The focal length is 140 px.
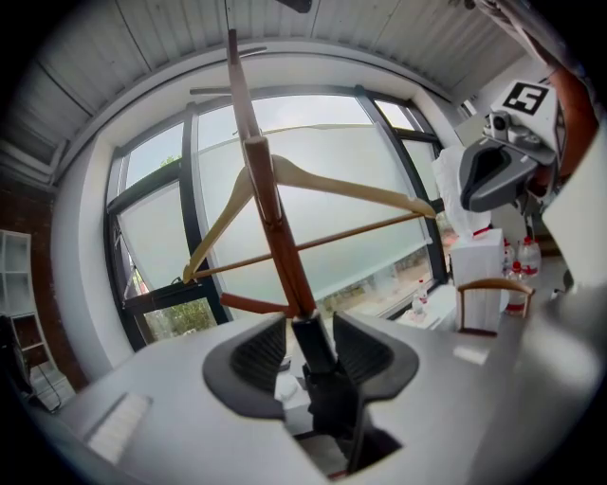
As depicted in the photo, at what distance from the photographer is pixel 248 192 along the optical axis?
194 millimetres

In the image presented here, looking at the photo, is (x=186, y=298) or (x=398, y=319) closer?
(x=186, y=298)

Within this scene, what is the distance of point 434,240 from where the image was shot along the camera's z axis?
1004 mm

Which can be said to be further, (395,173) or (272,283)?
(395,173)

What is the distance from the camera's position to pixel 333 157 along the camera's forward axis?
0.994m

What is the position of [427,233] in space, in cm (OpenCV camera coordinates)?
(108.0, -7.7, 105.2)

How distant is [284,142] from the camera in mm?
940

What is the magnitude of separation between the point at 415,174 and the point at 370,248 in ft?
2.667

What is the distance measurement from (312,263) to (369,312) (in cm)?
62.4

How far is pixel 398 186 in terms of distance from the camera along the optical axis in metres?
1.081

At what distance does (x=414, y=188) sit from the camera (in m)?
1.042

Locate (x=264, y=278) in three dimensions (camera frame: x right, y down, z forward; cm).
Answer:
(-26.3, 22.7, 86.7)

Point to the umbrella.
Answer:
[321, 375]

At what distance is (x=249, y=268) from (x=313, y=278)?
16.14 inches

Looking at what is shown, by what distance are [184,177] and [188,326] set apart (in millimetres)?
1034

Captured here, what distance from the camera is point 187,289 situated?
26.73 inches

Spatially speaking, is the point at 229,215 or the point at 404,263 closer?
the point at 229,215

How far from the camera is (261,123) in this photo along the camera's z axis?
0.949 metres
